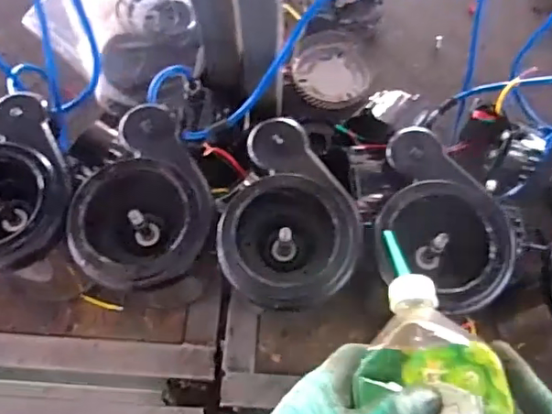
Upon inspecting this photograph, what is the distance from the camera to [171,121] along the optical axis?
0.50 metres

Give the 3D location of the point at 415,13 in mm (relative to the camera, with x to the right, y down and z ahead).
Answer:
(195, -270, 745)

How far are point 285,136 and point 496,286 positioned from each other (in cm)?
22.3

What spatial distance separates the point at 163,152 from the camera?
0.49m

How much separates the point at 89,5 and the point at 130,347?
420mm

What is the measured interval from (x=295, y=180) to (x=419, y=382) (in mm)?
210

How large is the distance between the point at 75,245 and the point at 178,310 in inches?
7.81

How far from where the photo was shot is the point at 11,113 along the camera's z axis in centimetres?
50.6

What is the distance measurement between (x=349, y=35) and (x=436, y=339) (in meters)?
0.50

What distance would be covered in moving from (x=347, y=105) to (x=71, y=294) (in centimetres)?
40.4

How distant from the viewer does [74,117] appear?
0.71m

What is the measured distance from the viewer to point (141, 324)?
613 mm

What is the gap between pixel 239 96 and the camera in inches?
24.75

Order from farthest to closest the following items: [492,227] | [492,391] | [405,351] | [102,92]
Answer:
[102,92], [492,227], [405,351], [492,391]

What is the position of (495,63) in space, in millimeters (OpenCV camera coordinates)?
(314, -204, 756)

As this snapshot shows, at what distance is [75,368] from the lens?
60.0 centimetres

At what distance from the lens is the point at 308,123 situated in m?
0.68

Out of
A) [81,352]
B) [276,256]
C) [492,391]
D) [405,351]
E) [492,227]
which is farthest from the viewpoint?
[81,352]

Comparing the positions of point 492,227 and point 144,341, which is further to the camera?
point 144,341

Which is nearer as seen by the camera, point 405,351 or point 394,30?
point 405,351

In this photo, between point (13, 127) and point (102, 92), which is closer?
point (13, 127)

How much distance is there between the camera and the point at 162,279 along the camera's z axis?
0.47 metres

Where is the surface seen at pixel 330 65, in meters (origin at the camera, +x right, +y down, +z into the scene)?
(0.074, -0.190, 0.723)
